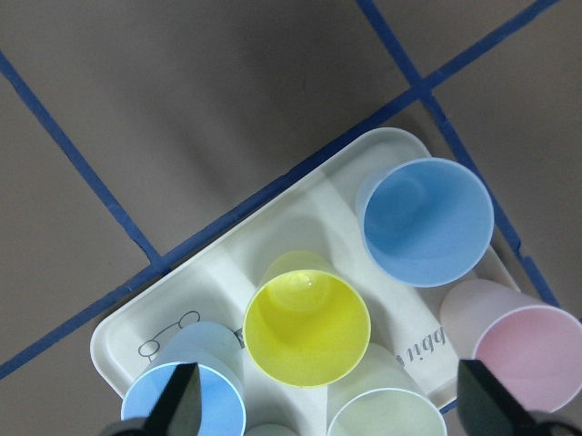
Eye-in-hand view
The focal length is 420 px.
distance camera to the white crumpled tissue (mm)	not in frame
bright yellow IKEA cup in view	yes
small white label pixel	not in view
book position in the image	not in this picture
Euclidean distance the point at (130,53) to the point at (217,367) (mm)	225
camera depth of the pink cup (mm)	304
measured depth of the point at (429,198) (mm)	303
